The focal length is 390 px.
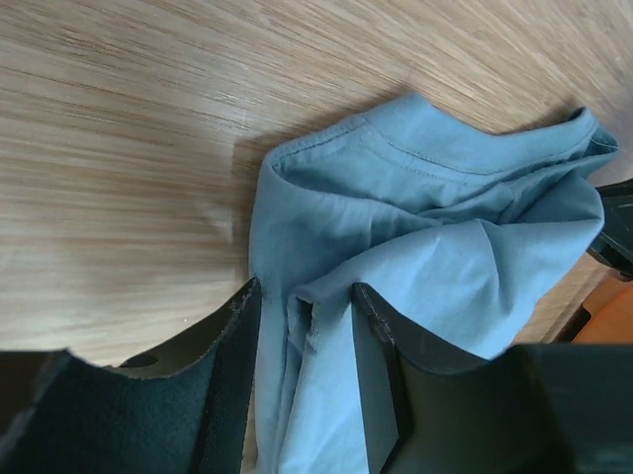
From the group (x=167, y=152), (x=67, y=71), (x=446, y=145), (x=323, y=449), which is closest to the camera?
(x=67, y=71)

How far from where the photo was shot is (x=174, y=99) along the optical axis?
0.109 meters

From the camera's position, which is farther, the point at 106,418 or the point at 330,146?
the point at 330,146

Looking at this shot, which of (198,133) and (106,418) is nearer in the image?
(106,418)

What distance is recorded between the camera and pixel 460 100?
17.5 cm

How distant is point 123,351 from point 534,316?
0.438m

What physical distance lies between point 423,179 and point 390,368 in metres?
0.125

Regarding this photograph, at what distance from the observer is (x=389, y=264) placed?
0.168 meters

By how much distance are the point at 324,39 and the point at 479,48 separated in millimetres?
80

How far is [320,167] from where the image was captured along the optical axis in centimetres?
14.4

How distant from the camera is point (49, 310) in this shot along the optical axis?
12.1cm

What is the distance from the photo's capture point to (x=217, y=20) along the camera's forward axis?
0.342 ft

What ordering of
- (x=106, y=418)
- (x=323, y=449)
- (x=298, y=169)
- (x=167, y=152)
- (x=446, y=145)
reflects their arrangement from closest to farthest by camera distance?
(x=106, y=418) < (x=167, y=152) < (x=298, y=169) < (x=446, y=145) < (x=323, y=449)

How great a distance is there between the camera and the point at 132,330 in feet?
0.468

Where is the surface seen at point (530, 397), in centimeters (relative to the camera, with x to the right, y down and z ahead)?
(1.9, 1.4, 3.3)

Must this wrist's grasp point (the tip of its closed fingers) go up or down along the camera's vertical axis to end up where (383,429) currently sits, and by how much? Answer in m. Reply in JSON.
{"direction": "down", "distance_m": 0.021}

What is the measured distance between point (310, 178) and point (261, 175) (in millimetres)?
21

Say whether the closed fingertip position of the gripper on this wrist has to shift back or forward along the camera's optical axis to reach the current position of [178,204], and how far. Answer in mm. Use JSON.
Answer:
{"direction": "back", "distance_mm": 23}

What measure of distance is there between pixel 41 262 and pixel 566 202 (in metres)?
0.267

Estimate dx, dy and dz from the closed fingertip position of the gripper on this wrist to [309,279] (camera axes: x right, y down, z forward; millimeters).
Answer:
(0, -1, 10)

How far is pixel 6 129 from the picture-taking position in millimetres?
92

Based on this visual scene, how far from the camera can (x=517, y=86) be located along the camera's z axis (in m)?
0.194

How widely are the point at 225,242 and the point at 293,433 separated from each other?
0.344 ft

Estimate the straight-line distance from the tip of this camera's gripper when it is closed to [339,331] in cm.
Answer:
2.6

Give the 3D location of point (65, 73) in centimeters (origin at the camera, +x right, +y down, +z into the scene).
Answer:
(-6.1, -4.0, 9.2)

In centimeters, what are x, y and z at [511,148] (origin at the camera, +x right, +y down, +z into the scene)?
(10.6, -4.9, 20.9)
